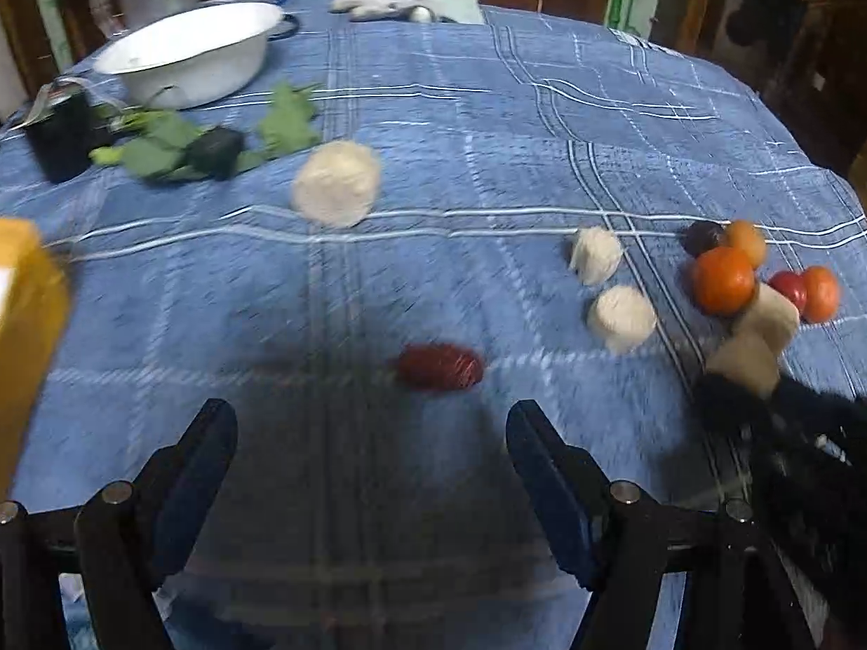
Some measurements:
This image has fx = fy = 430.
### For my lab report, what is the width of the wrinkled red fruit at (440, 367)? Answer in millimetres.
15 millimetres

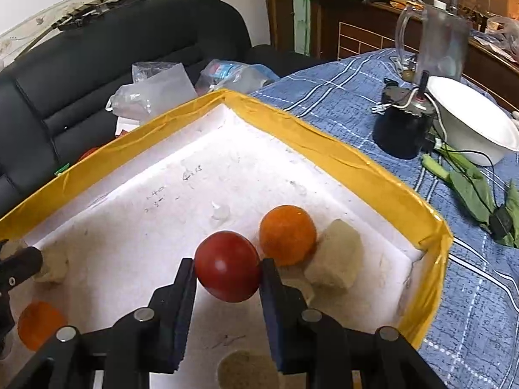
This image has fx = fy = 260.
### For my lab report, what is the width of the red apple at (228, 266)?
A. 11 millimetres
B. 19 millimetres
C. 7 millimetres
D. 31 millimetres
D. 31 millimetres

